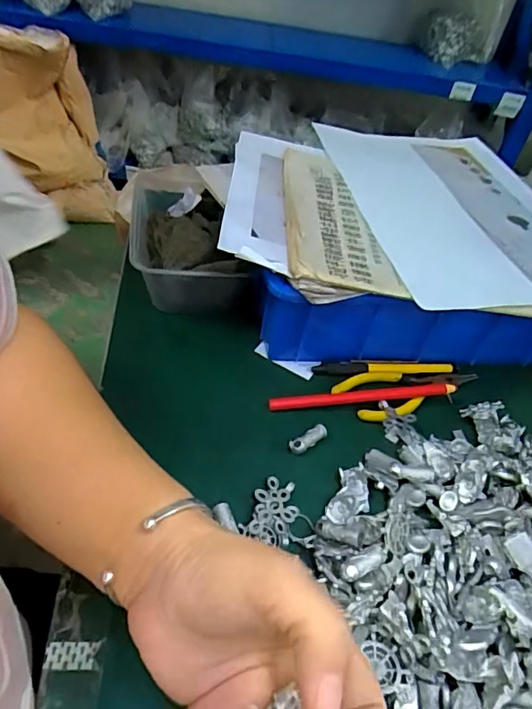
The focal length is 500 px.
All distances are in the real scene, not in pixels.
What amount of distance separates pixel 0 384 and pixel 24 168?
1.752m

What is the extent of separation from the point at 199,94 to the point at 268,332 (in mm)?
1922

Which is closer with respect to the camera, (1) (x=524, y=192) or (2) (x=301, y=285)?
(2) (x=301, y=285)

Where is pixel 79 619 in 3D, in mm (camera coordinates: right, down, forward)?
(-101, 143, 271)

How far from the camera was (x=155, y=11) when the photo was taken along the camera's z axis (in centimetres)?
216.9

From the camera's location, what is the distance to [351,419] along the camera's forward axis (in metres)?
0.394

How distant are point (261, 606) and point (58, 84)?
6.860ft

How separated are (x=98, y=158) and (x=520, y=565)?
2073 millimetres

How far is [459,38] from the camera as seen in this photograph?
1633mm

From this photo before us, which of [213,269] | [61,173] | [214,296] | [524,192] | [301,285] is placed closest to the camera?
[301,285]

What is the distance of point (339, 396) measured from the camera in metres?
0.398

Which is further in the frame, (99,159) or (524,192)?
(99,159)

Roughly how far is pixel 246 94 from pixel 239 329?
2148mm

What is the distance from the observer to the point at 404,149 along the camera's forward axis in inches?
21.11

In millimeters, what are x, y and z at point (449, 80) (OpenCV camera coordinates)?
(650, -973, 1785)

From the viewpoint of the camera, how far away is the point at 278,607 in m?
0.180

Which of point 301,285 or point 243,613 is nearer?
point 243,613

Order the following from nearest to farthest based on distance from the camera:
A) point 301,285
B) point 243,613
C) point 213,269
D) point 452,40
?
point 243,613, point 301,285, point 213,269, point 452,40

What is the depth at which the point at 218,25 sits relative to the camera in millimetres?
2034

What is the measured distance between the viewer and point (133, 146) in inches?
79.85

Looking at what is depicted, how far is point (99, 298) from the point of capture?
1.561 meters

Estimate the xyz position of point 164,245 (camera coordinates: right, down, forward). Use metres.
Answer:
(-0.091, -0.098, 0.453)

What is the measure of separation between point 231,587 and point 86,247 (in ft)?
5.406
